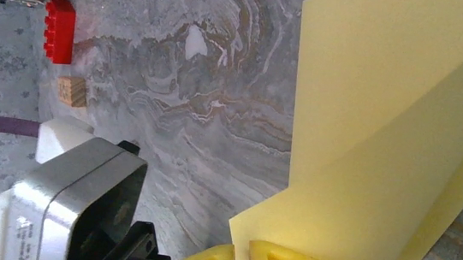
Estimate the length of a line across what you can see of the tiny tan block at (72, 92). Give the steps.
True size ≈ 3.0 cm
Edges: (72, 77), (72, 106)
Apparent size = 106 - 77 = 29 px
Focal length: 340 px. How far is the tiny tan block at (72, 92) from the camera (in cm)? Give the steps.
Depth = focal length × true size / apparent size = 340 × 3.0 / 29 = 35.2 cm
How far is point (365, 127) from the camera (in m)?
0.100
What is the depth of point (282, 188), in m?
0.138
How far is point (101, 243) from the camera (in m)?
0.120
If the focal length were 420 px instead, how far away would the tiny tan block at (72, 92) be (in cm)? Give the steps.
Depth = focal length × true size / apparent size = 420 × 3.0 / 29 = 43.4 cm
